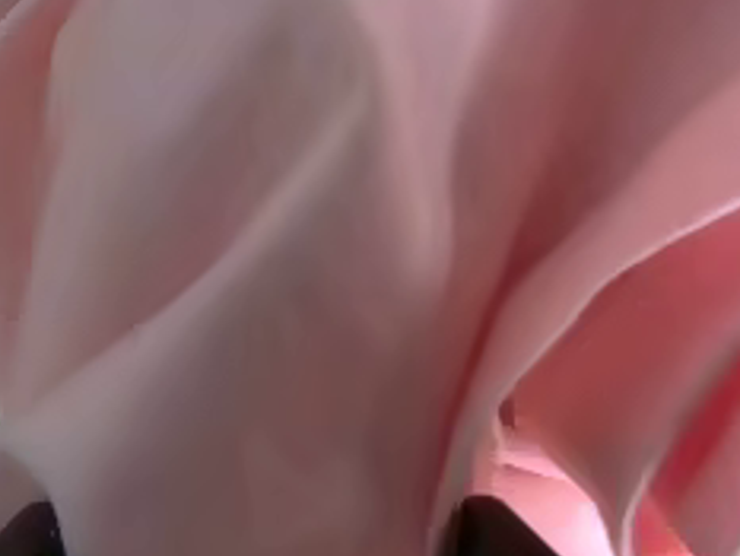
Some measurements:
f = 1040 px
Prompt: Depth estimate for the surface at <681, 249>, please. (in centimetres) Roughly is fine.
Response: 9 cm

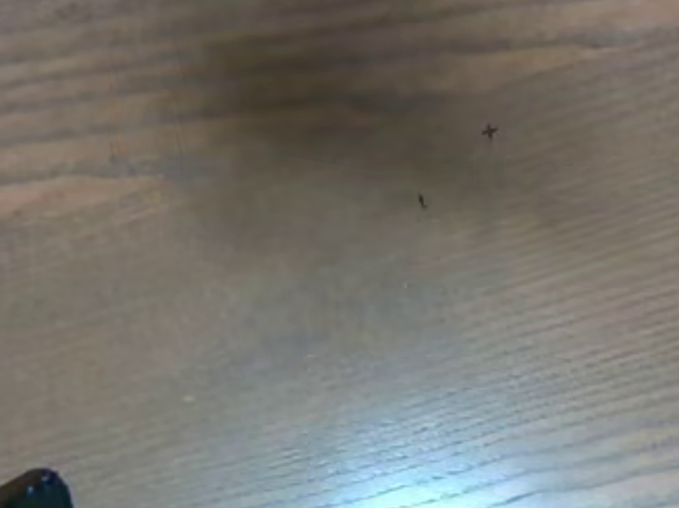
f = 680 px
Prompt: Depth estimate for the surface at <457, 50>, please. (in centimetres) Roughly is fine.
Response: 27 cm

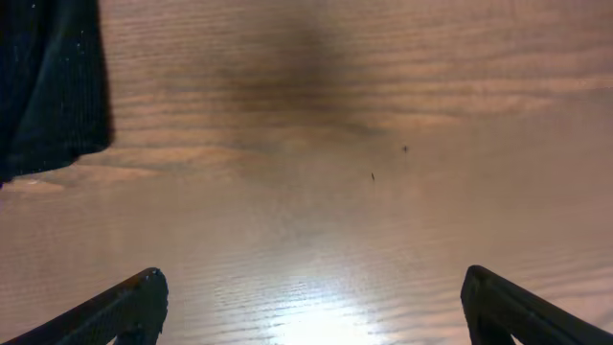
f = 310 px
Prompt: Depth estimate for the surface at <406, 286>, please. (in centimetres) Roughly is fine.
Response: 26 cm

